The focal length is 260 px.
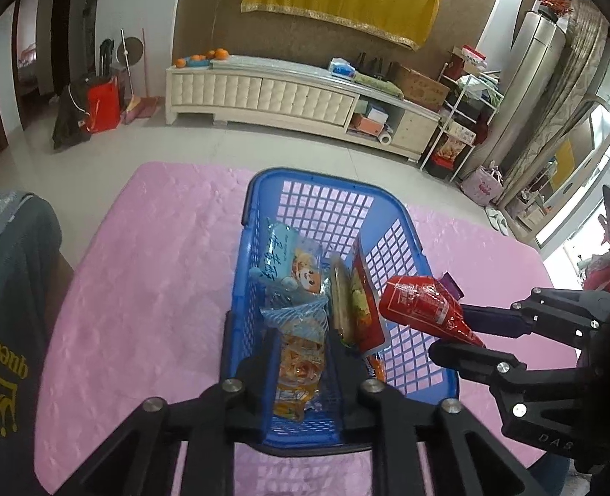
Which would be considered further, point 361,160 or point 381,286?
point 361,160

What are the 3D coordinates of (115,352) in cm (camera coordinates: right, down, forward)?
(-21.4, 11.4, 22.1)

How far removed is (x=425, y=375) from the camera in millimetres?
190

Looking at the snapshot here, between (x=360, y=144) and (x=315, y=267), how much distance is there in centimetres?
161.7

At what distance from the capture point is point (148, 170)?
0.420 m

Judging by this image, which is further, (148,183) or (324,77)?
(324,77)

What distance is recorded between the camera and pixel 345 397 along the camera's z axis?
7.1 cm

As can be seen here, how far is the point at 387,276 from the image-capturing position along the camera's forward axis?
29.6 centimetres

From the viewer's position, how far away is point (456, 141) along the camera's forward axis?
148.7cm

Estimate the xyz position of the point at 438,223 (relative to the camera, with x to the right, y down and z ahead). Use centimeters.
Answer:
(29.7, -5.8, 52.7)

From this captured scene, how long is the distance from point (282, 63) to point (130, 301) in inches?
61.94

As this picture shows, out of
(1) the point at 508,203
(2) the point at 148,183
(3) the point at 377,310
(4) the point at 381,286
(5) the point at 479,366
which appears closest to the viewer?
(5) the point at 479,366

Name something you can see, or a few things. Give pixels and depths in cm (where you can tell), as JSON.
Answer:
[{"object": "clear crinkled wrapper", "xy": [297, 318]}, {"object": "orange crinkly snack bag", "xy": [297, 373], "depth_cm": 22.8}]

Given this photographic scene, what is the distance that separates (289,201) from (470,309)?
0.225 meters

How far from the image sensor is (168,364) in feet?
0.770

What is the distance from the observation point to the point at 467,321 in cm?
14.3

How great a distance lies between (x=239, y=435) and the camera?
6.0 cm

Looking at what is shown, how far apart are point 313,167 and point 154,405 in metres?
1.369
